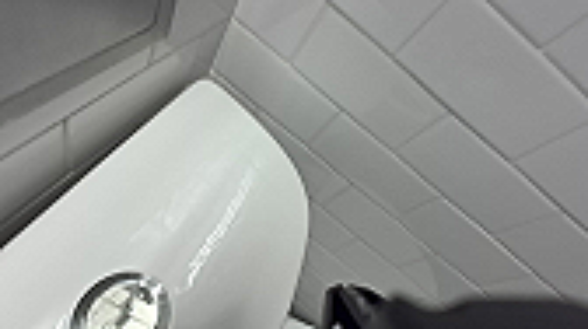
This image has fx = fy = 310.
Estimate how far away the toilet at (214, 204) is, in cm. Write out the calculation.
Real span ≈ 20.7 cm
Endpoints: (54, 204), (306, 204)
Span in the image = 306 − 54 = 252 px
Distance = focal length × real span / span in the image = 310 × 20.7 / 252 = 25.5 cm
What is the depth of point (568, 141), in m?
0.268
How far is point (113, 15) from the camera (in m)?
0.194
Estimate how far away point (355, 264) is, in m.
0.519
